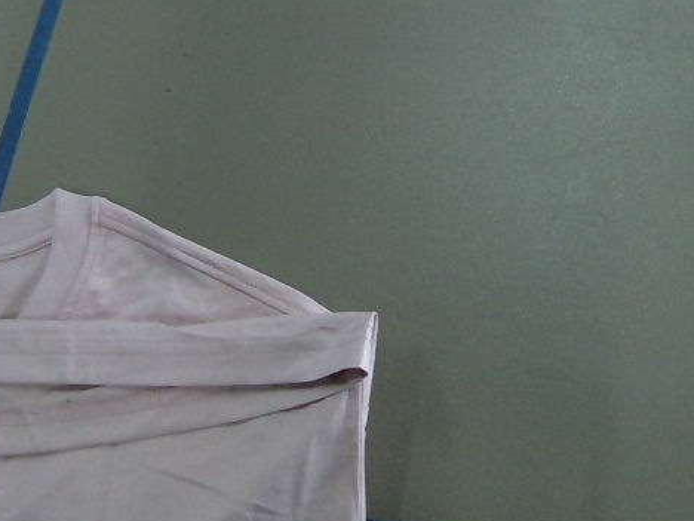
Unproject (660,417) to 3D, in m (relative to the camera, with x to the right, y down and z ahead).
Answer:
(0.134, 0.067, 0.290)

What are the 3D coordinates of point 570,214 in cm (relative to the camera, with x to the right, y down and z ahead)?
(10.3, -2.1, 31.5)

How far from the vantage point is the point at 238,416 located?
0.30 meters

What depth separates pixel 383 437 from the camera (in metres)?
0.30

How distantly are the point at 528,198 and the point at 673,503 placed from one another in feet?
0.47

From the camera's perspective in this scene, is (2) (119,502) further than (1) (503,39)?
No

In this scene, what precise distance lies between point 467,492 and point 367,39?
22.0cm

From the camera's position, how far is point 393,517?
289 millimetres

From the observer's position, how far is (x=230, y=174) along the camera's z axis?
33.3 centimetres

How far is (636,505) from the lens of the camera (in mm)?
283

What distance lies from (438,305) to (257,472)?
10.7 cm

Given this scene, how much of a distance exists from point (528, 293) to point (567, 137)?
0.08m

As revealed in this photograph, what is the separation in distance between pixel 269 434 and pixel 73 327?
0.10 meters

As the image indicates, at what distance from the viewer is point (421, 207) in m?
0.32

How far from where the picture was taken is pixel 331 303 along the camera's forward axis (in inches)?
12.35

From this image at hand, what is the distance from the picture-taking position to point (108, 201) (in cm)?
33.4

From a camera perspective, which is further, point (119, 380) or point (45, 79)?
point (45, 79)

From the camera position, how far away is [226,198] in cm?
33.0

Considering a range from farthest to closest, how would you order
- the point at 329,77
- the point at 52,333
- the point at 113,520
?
the point at 329,77, the point at 52,333, the point at 113,520

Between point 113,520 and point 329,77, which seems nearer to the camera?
point 113,520

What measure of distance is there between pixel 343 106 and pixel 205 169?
0.244 feet

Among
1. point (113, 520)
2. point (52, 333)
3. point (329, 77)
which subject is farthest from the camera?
point (329, 77)

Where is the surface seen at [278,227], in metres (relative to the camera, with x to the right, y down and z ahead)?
(-0.033, -0.015, 0.324)
